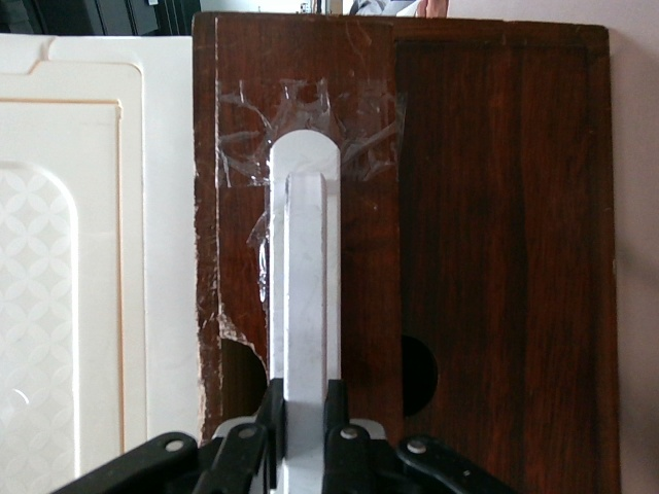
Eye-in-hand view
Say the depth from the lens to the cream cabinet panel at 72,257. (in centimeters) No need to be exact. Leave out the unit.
20
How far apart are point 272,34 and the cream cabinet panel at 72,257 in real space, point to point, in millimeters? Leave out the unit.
146
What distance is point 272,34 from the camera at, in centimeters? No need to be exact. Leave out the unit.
17
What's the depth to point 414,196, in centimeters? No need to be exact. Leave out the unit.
20
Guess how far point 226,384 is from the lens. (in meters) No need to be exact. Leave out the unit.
0.19
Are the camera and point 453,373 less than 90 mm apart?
no
